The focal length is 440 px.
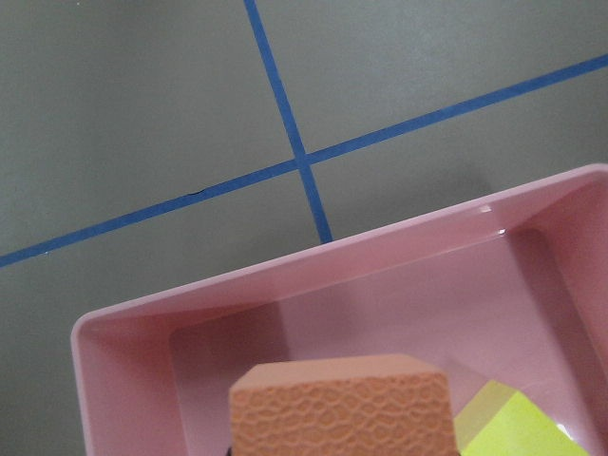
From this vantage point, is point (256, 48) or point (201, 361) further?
point (256, 48)

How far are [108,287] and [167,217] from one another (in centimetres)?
7.7

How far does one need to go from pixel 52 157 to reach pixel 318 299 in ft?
0.932

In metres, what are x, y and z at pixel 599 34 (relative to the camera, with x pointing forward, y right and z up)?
(0.348, 0.237, 0.154)

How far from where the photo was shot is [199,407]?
0.334m

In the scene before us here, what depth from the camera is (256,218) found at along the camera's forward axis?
0.362 m

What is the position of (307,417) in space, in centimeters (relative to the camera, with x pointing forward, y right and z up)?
(10.3, 0.1, -4.5)

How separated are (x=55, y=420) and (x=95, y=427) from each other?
5.29 inches

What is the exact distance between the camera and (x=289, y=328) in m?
0.334

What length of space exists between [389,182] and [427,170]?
0.031m

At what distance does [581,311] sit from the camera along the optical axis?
11.81 inches

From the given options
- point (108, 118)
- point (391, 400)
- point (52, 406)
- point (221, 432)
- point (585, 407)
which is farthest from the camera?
point (108, 118)

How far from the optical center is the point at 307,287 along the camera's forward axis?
12.95 inches

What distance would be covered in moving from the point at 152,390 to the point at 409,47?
0.342m

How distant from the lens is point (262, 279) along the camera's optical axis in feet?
0.891

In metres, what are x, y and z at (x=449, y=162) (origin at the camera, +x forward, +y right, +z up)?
(0.346, 0.115, 0.050)

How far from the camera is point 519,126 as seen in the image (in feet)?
1.126

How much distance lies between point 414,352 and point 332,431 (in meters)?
0.230

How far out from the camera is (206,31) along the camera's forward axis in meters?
0.411

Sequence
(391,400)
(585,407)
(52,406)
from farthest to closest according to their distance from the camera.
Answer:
1. (52,406)
2. (585,407)
3. (391,400)

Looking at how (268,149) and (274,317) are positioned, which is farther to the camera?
(268,149)

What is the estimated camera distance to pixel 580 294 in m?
0.297
